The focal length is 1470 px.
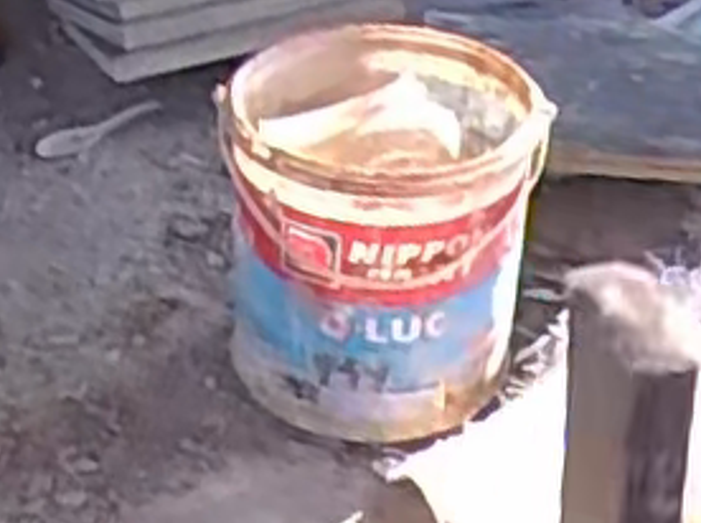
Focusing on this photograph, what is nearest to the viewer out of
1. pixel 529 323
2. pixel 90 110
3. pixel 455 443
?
pixel 455 443

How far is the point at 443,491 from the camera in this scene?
30.73 inches

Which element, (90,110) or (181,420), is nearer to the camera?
(181,420)

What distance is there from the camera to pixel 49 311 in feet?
3.26

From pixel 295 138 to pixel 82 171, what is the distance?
33.5 cm

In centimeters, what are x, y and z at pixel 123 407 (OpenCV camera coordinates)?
(-14.1, 9.0, 91.3)

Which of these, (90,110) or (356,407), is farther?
(90,110)

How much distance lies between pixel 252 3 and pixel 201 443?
42.6 cm

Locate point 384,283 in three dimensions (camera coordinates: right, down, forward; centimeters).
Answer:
(1.9, 1.2, 80.8)

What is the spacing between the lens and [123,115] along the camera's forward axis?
1163 millimetres

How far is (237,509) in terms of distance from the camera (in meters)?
0.84

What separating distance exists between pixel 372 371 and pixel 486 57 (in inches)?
7.98

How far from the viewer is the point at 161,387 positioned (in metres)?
0.93

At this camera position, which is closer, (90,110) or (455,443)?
(455,443)

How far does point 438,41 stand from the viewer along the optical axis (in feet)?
2.91

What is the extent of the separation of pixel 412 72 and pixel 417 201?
0.15m

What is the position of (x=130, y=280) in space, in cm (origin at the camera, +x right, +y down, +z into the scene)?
(-15.1, 1.3, 101.2)

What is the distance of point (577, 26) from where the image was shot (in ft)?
4.00

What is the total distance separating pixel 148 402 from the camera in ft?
3.00

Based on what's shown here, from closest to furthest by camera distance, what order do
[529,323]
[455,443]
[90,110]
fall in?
[455,443]
[529,323]
[90,110]

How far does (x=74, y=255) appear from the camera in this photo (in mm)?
1040

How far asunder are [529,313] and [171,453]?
0.26 m
